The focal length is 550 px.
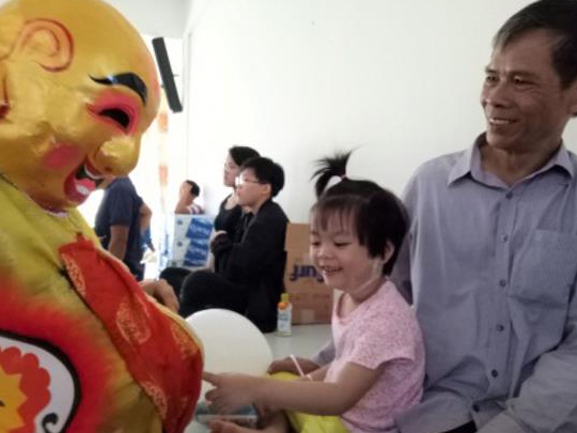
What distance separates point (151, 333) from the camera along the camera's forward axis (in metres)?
0.71

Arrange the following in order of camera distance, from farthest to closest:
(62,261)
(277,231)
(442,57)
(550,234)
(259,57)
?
(259,57) → (277,231) → (442,57) → (550,234) → (62,261)

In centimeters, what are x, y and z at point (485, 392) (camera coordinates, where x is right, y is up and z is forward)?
(34, -30, 95)

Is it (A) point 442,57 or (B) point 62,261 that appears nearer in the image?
(B) point 62,261

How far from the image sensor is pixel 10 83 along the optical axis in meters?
0.64

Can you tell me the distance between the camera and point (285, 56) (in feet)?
8.79

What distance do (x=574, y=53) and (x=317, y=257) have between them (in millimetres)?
552

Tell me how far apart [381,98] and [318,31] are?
0.63 meters

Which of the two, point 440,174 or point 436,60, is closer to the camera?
point 440,174

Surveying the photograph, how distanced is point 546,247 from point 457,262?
0.51 feet

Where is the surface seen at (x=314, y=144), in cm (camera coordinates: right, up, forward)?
(11, 31, 237)

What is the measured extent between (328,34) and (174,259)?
1.73 metres

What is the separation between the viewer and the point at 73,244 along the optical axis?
27.2 inches

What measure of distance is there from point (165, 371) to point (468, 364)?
0.55 meters

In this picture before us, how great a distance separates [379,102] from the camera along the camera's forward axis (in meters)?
1.87

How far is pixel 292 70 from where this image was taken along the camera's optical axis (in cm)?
260

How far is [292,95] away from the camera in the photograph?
2.60m

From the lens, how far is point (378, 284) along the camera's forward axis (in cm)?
110

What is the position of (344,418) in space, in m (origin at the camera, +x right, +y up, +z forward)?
(0.11, -0.39, 1.06)

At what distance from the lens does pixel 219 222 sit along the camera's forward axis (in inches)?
107

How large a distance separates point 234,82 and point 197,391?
299 centimetres

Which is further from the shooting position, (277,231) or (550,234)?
(277,231)

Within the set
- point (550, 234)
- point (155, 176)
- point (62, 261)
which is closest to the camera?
point (62, 261)
